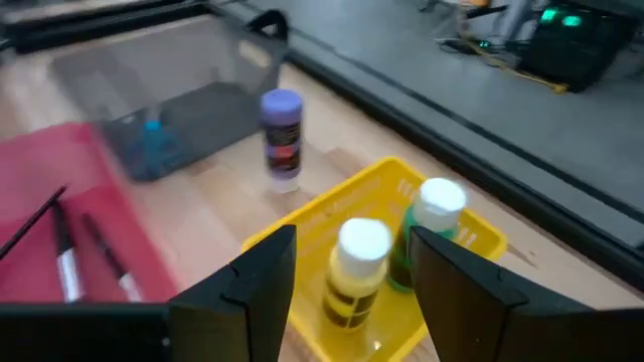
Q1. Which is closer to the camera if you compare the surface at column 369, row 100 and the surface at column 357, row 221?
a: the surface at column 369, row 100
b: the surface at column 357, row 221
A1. b: the surface at column 357, row 221

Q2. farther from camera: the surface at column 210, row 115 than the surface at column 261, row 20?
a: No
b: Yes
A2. a: No

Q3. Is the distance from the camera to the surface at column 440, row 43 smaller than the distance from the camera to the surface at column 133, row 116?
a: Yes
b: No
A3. b: No

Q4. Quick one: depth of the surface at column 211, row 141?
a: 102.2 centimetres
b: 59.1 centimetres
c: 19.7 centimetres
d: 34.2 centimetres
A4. d: 34.2 centimetres

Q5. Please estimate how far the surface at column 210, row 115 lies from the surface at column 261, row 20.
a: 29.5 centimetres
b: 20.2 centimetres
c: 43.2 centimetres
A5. a: 29.5 centimetres

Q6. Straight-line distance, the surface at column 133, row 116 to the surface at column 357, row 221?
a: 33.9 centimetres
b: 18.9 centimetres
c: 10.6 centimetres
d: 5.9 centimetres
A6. a: 33.9 centimetres

